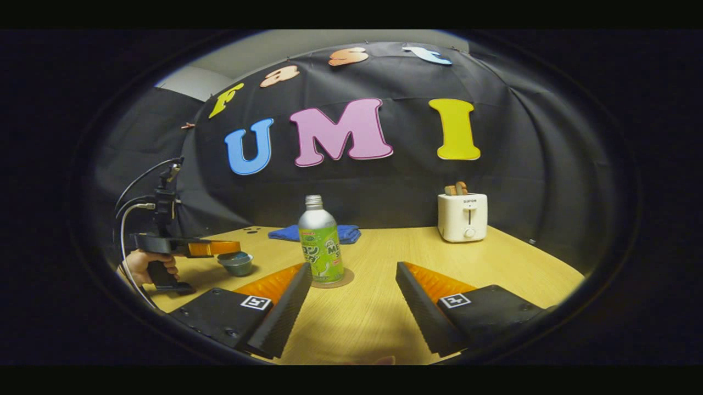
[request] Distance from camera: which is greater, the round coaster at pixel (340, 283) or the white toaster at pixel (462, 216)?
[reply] white toaster
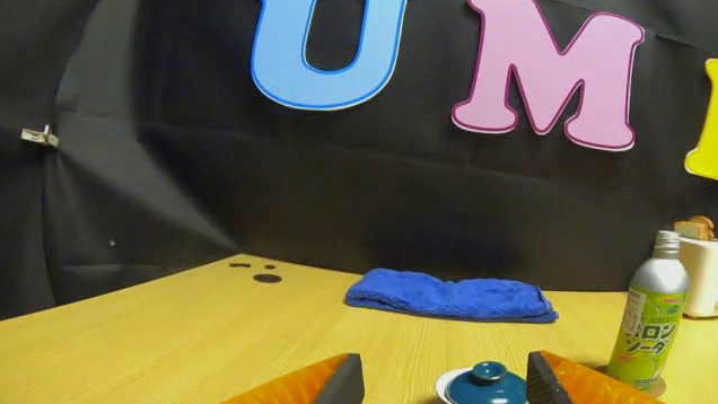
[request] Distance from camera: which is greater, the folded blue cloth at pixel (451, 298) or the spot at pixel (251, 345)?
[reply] folded blue cloth at pixel (451, 298)
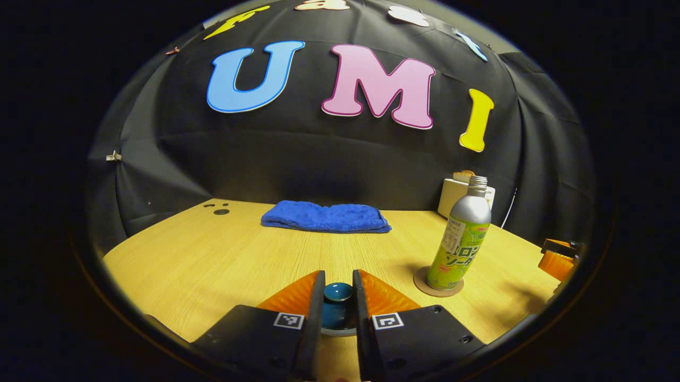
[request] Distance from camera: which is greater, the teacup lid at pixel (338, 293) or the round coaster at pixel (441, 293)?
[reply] round coaster
